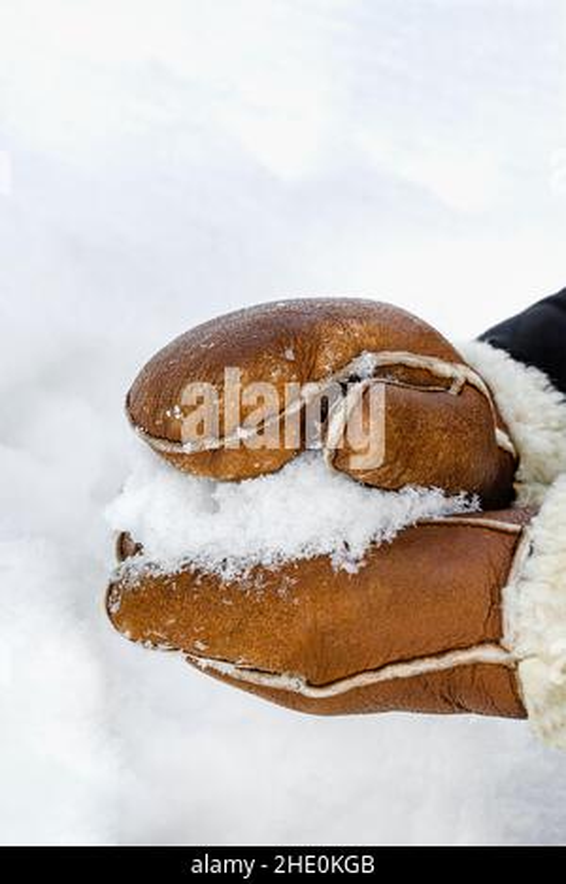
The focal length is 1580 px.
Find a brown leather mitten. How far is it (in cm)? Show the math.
Location: (334, 379)
Edge pixels: (138, 379), (500, 421)
Size in pixels = √((500 − 138)² + (421 − 379)²) = 364 px
Physical size ≈ 17.0 cm
Depth = focal length × physical size ÷ size in pixels = 1580 × 17.0 ÷ 364 = 73.8 cm
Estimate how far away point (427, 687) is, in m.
0.739
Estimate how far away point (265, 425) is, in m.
0.719
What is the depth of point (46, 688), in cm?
98.7
